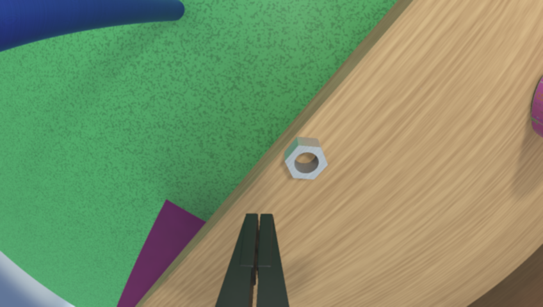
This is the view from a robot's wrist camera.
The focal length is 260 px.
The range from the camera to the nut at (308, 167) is 18 centimeters.
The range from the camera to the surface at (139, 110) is 109 centimeters.
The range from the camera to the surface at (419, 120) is 17 centimeters.
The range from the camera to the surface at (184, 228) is 128 centimeters.
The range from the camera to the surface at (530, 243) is 27 centimeters.
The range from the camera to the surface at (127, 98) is 106 centimeters.
